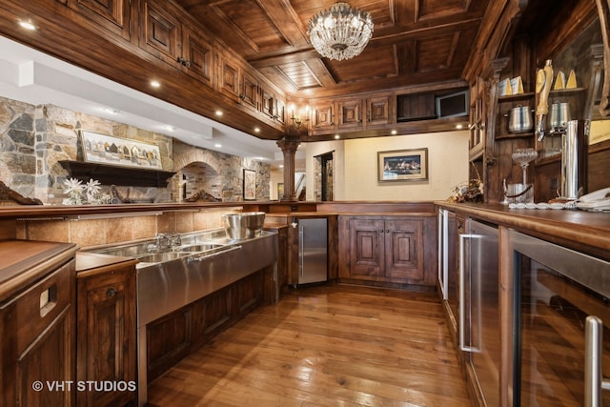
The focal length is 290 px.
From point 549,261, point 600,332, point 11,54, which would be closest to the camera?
point 600,332

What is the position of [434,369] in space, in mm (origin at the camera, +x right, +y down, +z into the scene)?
(838, 1076, 1885)

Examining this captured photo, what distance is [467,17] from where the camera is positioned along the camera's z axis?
2285 mm

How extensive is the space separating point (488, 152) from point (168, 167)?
5.62m

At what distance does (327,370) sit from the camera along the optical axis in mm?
1887

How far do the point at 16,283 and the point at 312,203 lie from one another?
3.62 metres

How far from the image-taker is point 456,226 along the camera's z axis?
1.93 metres

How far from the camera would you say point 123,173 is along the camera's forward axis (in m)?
5.12

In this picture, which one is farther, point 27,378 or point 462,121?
point 462,121

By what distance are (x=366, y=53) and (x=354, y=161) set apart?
3659 millimetres

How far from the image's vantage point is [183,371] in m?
1.89

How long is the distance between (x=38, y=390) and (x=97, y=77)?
367cm

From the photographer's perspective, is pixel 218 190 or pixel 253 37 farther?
pixel 218 190

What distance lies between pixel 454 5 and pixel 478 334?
7.48 ft

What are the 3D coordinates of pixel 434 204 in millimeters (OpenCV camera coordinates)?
(1597, 12, 3592)

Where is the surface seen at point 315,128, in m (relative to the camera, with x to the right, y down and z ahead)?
(0.15, -1.04, 4.02)

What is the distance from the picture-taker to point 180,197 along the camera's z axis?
21.8 feet

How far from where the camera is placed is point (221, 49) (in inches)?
103

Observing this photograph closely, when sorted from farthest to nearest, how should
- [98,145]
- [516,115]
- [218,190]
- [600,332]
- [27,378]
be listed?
[218,190] → [98,145] → [516,115] → [27,378] → [600,332]

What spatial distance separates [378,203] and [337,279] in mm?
1182

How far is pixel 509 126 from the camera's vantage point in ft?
7.80

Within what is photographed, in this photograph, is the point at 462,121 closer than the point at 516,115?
No

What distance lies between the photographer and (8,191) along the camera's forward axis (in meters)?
2.06
